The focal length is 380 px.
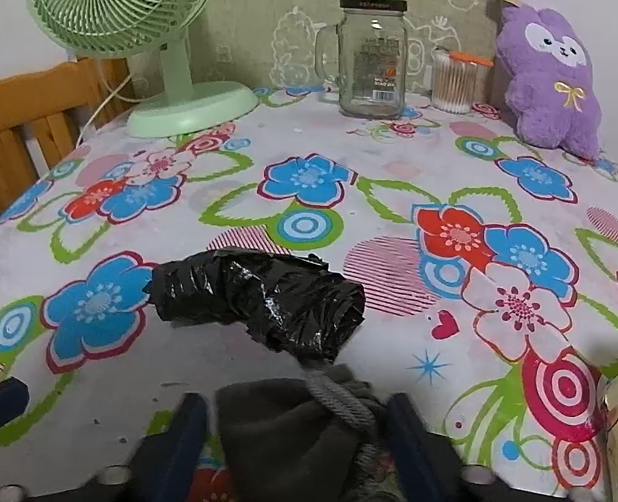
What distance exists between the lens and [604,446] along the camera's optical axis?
0.384 ft

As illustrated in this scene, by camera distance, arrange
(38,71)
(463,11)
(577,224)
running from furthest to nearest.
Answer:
(38,71)
(463,11)
(577,224)

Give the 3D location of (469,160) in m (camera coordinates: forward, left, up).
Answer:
(0.323, -0.148, 0.088)

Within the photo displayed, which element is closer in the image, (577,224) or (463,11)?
(577,224)

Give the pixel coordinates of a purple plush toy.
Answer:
[552,78]

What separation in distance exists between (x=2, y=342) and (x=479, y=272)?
0.974ft

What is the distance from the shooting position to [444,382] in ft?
0.500

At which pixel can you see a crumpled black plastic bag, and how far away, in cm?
(262,304), 15.3 cm

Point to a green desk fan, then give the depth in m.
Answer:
(140, 5), 0.273 m

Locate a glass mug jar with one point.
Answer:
(372, 66)

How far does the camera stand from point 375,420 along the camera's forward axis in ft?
0.345

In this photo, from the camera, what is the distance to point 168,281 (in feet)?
0.545

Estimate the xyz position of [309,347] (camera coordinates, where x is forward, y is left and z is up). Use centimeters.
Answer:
(14.4, 0.0, -3.8)

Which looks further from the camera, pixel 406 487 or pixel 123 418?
pixel 123 418

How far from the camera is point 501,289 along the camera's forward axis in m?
0.193

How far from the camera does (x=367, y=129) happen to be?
14.91 inches

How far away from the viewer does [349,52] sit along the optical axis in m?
0.361

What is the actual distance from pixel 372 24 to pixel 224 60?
0.857 feet

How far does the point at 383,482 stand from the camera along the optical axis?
0.390 feet

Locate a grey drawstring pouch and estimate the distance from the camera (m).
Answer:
(298, 451), 0.102 m

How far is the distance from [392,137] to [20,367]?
0.362 m

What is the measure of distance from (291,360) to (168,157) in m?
0.265
